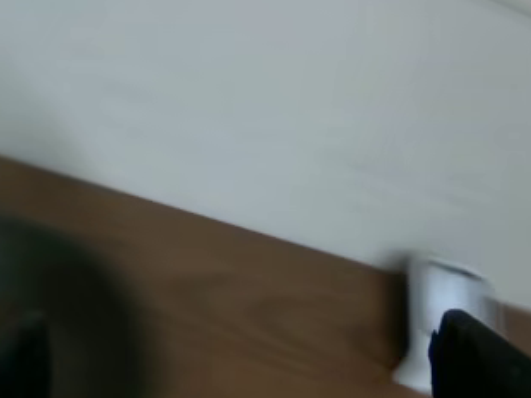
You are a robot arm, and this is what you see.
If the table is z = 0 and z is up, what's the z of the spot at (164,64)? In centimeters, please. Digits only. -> 19.0
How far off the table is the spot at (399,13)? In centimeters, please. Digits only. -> 32.0
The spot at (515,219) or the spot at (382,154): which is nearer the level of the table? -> spot at (515,219)
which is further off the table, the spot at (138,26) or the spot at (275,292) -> spot at (138,26)
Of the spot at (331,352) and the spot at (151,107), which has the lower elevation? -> spot at (331,352)
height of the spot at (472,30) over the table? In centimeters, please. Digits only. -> 33.1
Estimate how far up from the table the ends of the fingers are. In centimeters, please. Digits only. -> 41.9
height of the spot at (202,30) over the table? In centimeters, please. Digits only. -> 23.8
